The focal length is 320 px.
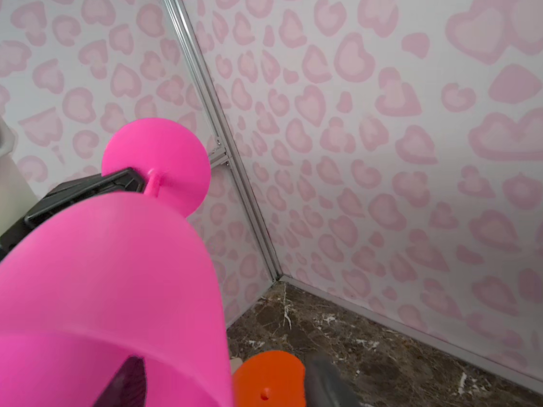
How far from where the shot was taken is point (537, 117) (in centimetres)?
42.4

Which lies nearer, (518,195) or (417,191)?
(518,195)

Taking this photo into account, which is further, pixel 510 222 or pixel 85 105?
pixel 85 105

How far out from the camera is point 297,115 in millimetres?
673

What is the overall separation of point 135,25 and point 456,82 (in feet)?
2.138

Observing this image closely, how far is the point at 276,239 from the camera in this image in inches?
37.91

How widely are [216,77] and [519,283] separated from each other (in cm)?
68.4

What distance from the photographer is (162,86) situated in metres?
0.753

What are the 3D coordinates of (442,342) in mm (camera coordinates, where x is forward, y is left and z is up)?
(672, -310, -241)

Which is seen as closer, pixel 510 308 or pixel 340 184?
pixel 510 308

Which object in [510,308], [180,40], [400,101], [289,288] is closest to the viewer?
[400,101]

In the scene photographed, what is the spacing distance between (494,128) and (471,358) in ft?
1.262

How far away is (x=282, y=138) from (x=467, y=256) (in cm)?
39.3

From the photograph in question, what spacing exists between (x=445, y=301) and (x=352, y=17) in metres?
0.486

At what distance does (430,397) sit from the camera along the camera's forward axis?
1.934 feet

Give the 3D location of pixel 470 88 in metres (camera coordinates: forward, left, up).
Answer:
(0.453, -0.250, 0.140)

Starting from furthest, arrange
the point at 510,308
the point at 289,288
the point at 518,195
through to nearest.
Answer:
1. the point at 289,288
2. the point at 510,308
3. the point at 518,195

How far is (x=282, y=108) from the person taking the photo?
0.693m

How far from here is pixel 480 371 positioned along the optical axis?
606 mm

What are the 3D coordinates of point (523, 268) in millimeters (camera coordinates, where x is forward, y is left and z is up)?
(521, -348, -83)

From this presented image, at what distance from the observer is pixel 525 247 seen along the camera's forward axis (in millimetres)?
505

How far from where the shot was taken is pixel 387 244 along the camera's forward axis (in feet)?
2.214

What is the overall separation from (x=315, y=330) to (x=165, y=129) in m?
0.678
